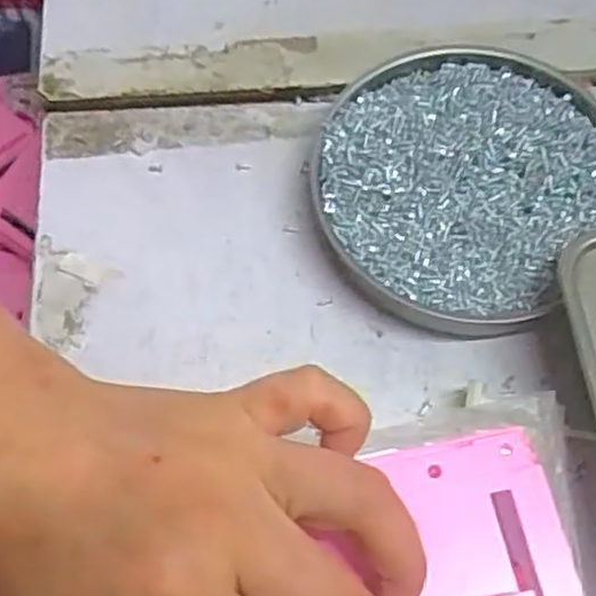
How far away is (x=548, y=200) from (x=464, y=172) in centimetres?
3.8

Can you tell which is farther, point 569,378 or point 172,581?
point 569,378

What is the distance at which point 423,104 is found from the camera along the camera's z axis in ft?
1.154

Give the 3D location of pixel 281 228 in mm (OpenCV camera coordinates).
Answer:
(-7, -31, 350)

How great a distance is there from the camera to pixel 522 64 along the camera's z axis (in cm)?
36.4

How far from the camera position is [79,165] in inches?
14.38

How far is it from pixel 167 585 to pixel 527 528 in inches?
4.67

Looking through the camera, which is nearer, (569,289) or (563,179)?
(569,289)

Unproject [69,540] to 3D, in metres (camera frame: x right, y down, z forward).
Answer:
(-0.056, 0.060, 0.187)

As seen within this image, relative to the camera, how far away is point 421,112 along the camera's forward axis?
35.0 centimetres

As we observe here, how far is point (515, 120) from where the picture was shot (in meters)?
0.350

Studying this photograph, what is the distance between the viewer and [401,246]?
1.066 feet

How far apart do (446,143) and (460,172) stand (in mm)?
15

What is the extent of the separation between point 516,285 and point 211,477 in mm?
168

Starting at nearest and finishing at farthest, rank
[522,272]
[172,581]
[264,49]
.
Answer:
1. [172,581]
2. [522,272]
3. [264,49]

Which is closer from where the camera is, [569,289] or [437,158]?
[569,289]

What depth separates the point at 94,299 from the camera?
1.100ft

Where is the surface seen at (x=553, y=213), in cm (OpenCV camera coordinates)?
(10.8, -3.5, 32.9)

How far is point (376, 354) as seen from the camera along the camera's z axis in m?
0.323

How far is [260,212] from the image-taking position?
35.4 cm

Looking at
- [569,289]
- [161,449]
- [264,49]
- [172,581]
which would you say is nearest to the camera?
[172,581]

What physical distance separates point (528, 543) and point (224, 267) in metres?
0.173

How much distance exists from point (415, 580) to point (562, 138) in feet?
0.706
